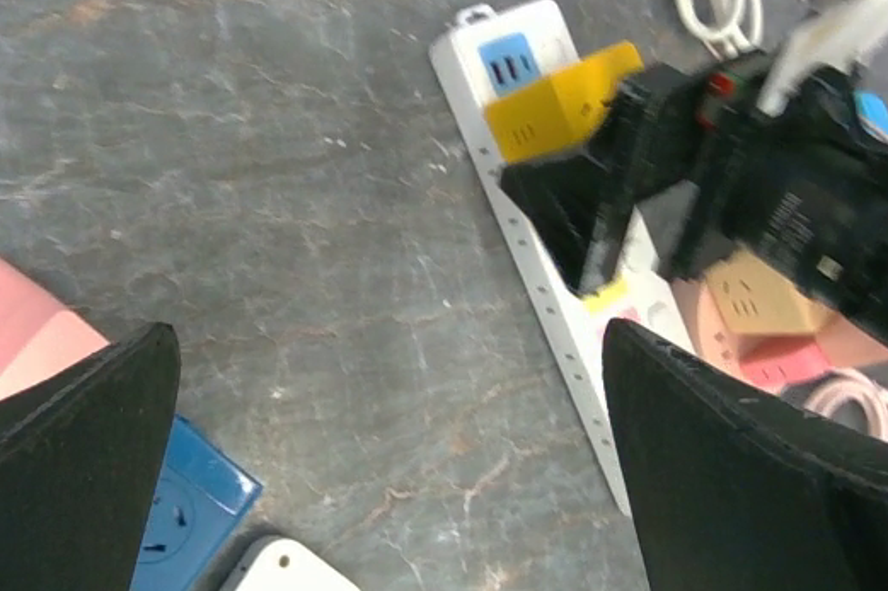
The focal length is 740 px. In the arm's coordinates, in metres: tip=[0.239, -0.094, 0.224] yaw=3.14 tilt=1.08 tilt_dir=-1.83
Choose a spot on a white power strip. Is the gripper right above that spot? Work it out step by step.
White power strip: at (532, 21)
Spot straight below the gripper: (189, 346)
Offset right in the image ≈ 0.175 m
Offset up in the image ≈ 0.178 m
Image right, in the arm's axes = (cos(yaw), sin(yaw)) = (cos(3.14), sin(3.14)) = (-1.000, 0.002)
Image up, in the arm's axes = (-sin(yaw), cos(yaw)) = (-0.002, -1.000)
Move = offset right × image right + offset up × image up = 0.175 × (-1.000, 0.002) + 0.178 × (-0.002, -1.000) = (-0.175, -0.178) m
New position = tip + move = (0.239, -0.094) + (-0.175, -0.178) = (0.064, -0.272) m
Distance to move = √((-0.175)² + (-0.178)²) = 0.250 m
Lined up (within 0.02 m)? 0.250 ≥ 0.02, so no
